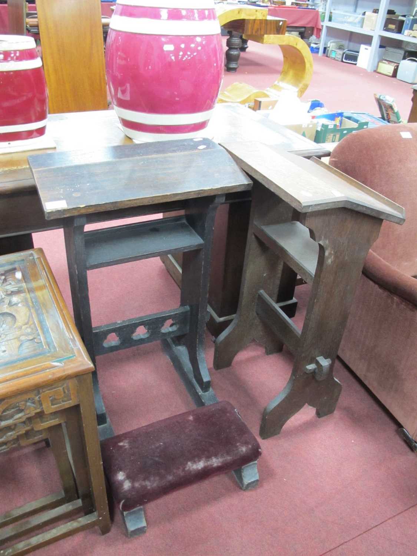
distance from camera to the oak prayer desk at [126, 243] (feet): 6.3
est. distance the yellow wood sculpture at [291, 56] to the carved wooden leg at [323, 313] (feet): 11.1
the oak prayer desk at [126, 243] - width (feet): 1.7
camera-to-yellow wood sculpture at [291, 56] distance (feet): 15.9
